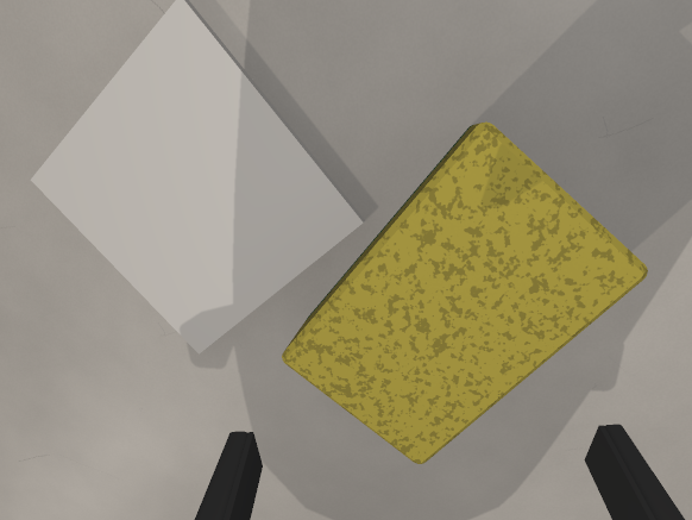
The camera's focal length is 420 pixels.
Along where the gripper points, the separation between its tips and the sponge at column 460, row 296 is 4.3 cm.
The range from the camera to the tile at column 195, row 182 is 15.5 cm.
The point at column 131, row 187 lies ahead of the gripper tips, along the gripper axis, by 9.4 cm.
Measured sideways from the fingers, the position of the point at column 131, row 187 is 10.2 cm left.
